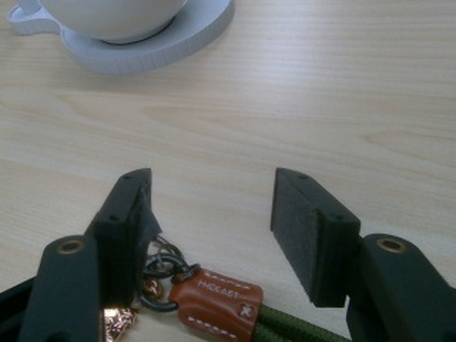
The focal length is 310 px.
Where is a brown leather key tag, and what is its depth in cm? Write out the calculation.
Location: (220, 301)
Edge pixels: (172, 290), (256, 317)
Span in the image = √((256 − 172)² + (317 − 290)²) = 88 px
Actual span ≈ 3.6 cm
Depth = focal length × actual span / span in the image = 310 × 3.6 / 88 = 12.7 cm
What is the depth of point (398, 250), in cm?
6.7
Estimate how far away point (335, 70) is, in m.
0.208
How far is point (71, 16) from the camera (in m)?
0.224
